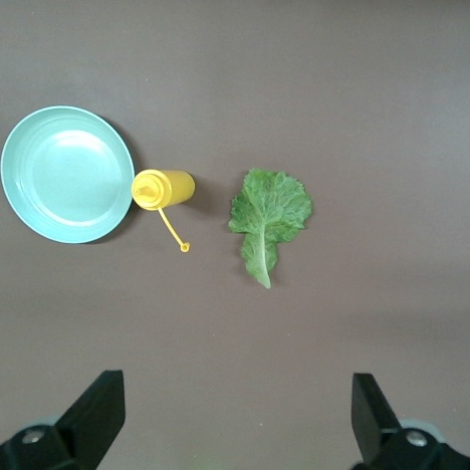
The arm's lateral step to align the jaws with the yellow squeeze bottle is 10.5 cm to the left.
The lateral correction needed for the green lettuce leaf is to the right.
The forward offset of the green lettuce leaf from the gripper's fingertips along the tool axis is 41.9 cm.
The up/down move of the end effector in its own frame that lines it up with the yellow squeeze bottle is 8.4 cm up.
